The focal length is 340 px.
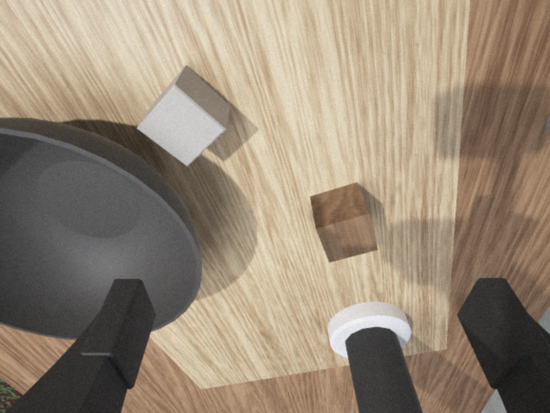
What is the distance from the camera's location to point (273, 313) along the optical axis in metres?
0.374

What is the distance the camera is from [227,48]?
203mm

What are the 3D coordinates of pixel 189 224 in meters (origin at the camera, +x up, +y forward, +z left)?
(-0.011, 0.210, 0.053)

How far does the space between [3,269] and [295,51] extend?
273 mm

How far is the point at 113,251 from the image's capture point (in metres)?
0.297

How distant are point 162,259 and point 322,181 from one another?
14.7 centimetres

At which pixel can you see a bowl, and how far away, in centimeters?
(86, 230), 28.4 centimeters

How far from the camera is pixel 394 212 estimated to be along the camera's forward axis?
0.288m

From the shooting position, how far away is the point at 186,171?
25.6 centimetres

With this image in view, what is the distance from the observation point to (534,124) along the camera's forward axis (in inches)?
9.53

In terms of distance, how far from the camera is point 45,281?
28.3 centimetres

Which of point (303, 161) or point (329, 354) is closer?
point (303, 161)

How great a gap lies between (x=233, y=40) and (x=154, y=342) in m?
0.351

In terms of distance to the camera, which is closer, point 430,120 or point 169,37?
point 169,37

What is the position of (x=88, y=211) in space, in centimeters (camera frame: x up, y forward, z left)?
(-0.4, 27.2, 14.9)

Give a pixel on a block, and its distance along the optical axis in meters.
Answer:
(186, 117), 0.191 meters

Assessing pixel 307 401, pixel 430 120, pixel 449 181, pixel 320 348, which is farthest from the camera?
pixel 307 401

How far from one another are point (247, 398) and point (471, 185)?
1.432 ft

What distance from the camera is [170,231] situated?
0.895ft

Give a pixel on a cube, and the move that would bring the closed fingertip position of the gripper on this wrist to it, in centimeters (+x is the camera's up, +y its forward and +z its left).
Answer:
(343, 223), offset (1.8, 12.9, -3.8)
